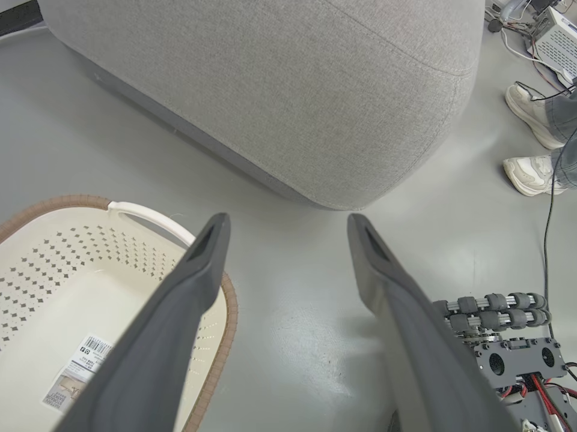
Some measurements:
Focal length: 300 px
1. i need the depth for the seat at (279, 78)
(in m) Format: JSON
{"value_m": 0.273}
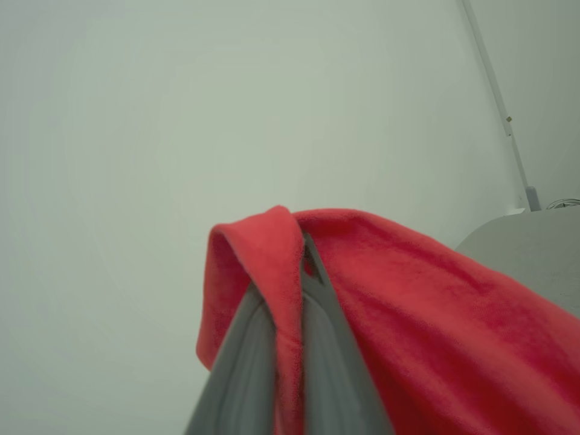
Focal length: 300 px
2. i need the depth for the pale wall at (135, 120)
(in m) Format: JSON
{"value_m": 0.417}
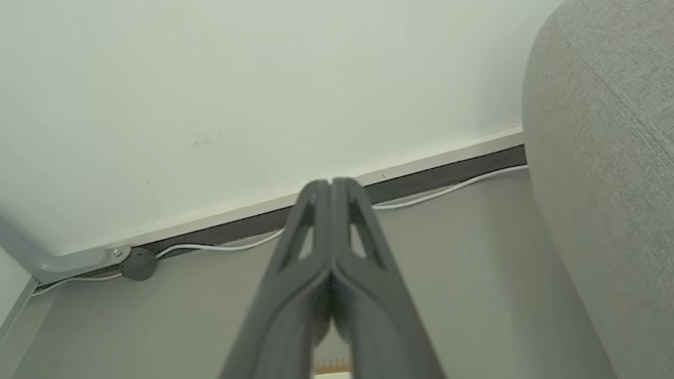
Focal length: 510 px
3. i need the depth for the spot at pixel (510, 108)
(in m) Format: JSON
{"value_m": 0.657}
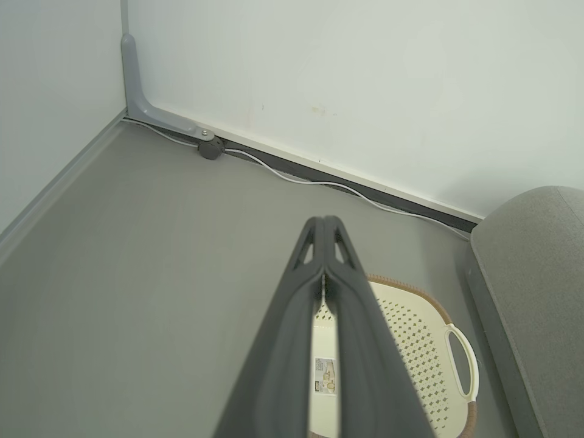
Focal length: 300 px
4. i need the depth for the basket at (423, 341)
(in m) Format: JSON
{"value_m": 0.467}
